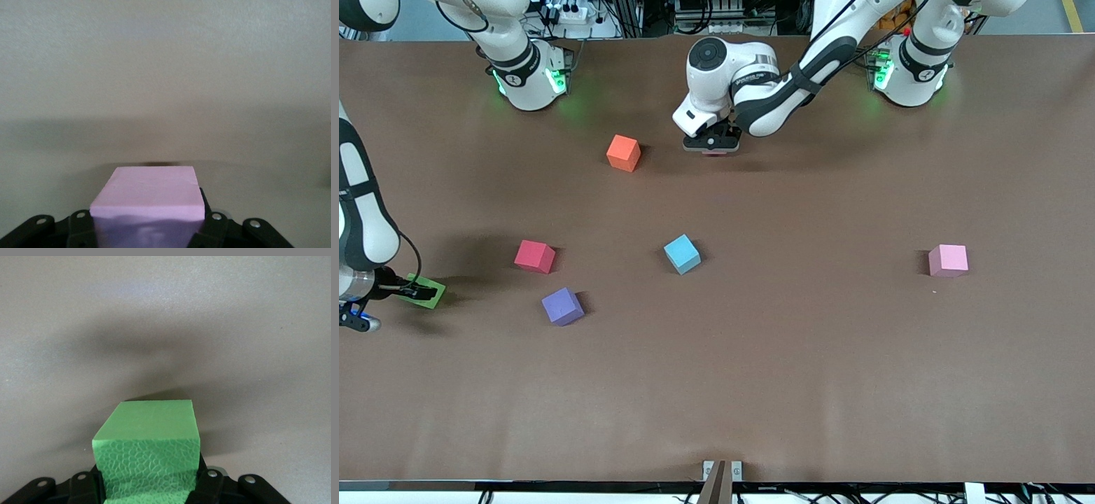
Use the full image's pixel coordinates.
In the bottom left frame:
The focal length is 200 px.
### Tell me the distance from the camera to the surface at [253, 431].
17.2cm

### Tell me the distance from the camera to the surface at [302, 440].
17.3cm

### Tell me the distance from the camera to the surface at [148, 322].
14.9cm

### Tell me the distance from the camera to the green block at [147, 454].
11.3cm

